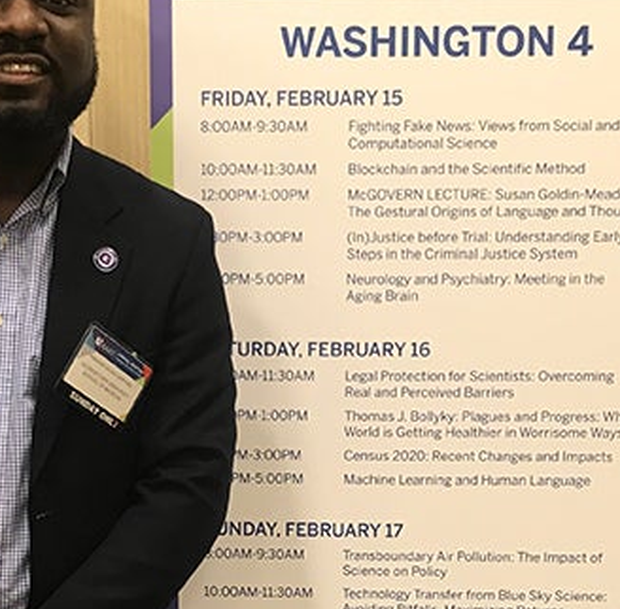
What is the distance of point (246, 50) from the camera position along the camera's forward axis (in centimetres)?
164

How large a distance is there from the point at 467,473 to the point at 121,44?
85 centimetres

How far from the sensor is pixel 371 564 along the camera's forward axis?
1709mm

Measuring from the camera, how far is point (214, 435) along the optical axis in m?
1.44

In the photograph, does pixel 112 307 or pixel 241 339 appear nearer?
pixel 112 307

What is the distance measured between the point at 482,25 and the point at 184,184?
0.46 m

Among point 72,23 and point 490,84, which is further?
point 490,84

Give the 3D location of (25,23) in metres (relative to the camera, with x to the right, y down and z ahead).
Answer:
(-0.32, -0.31, 1.33)

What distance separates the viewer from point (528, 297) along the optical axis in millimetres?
1676

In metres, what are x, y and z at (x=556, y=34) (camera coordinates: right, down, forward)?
(0.33, -0.36, 1.64)

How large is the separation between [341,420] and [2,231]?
55 centimetres

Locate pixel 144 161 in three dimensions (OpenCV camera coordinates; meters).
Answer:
(-0.27, -0.23, 1.93)

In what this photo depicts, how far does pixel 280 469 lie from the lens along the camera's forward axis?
170 centimetres

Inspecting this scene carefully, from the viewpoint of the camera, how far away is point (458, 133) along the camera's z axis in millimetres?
1650

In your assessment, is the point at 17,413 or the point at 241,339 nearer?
the point at 17,413

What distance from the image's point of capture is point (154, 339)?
1.43 meters

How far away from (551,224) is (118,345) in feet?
2.09

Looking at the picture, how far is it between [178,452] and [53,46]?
0.49 meters

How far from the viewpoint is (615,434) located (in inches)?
67.0

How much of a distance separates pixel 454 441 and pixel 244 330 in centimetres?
33

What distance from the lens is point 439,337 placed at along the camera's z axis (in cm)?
168
